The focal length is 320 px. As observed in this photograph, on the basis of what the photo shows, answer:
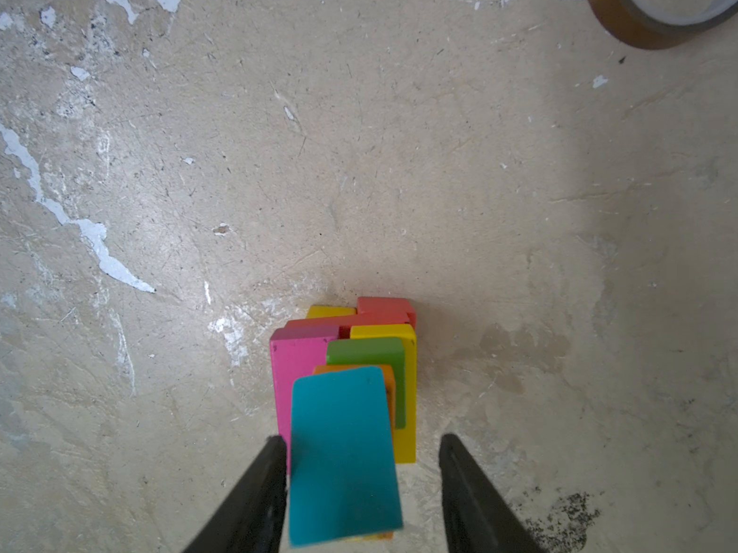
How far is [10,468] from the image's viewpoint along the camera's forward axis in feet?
0.641

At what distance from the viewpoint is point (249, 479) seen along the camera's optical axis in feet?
0.247

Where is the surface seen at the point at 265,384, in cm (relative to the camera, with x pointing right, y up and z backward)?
(-6.4, -6.3, -19.7)

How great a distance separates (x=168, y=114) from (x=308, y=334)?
13.5 centimetres

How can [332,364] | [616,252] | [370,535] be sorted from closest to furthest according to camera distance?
[370,535]
[332,364]
[616,252]

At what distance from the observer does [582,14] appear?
17.3 centimetres

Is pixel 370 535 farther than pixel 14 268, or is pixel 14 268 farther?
pixel 14 268

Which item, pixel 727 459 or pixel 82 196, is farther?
pixel 727 459

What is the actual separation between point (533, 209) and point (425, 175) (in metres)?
0.068

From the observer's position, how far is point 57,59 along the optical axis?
0.519 ft

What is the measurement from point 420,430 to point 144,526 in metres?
0.193

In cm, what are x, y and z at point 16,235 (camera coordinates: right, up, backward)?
(-19.6, 2.2, -17.1)

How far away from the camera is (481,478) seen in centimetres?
7.6

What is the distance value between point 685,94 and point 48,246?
1.211 feet

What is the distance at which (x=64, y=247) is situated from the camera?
0.174 metres

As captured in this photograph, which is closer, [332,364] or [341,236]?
[332,364]

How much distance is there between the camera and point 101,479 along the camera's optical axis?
0.659 ft

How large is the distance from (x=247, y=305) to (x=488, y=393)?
16.0 cm

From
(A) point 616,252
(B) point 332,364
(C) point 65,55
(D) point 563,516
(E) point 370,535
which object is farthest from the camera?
(D) point 563,516

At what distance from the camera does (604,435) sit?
22.1cm

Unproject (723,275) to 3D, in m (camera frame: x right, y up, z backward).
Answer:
(0.224, 0.001, -0.207)

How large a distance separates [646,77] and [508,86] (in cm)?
7.9

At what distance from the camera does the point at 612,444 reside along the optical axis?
0.223 metres
